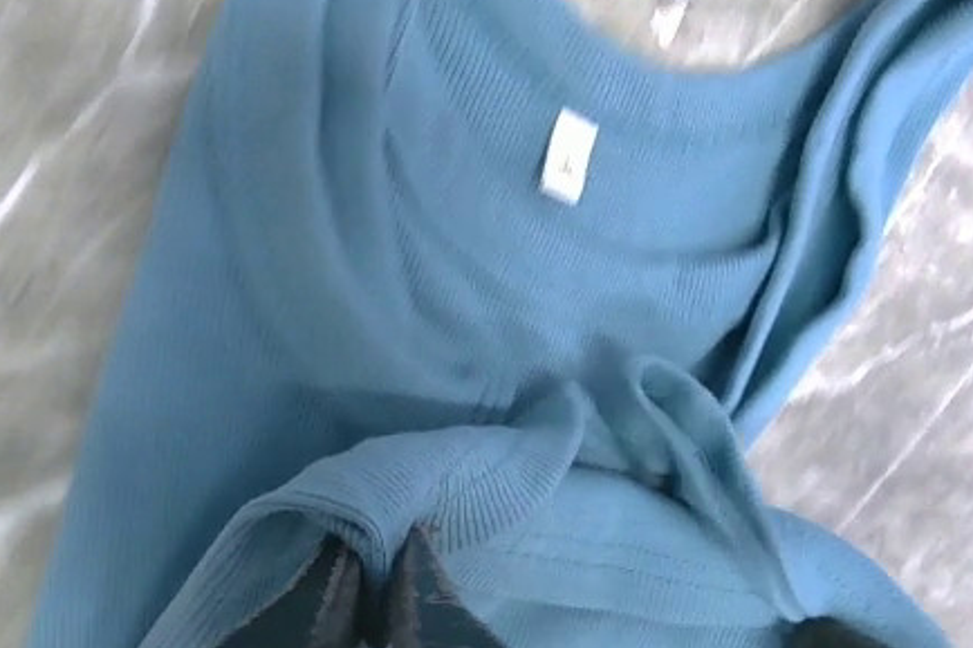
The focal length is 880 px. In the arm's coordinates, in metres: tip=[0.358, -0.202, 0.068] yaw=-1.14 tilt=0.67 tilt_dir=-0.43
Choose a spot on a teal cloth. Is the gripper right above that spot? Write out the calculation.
Teal cloth: pixel (380, 341)
Spot straight below the gripper: (273, 432)
Gap right in the picture: about 0.024 m
Gap up in the picture: about 0.018 m
Picture right, in the arm's axes = (cos(yaw), sin(yaw)) = (cos(-1.14), sin(-1.14)) = (0.418, -0.909)
Picture up, in the arm's axes = (-sin(yaw), cos(yaw)) = (0.909, 0.418)
Move = gap right * picture right + gap up * picture up = 0.024 * (0.418, -0.909) + 0.018 * (0.909, 0.418) = (0.026, -0.014) m
Goal = tip + move = (0.358, -0.202) + (0.026, -0.014) = (0.384, -0.216) m
Distance to move = sqrt(0.026^2 + (-0.014)^2) = 0.030 m
Lined up (within 0.02 m)? 0.030 >= 0.02, so no
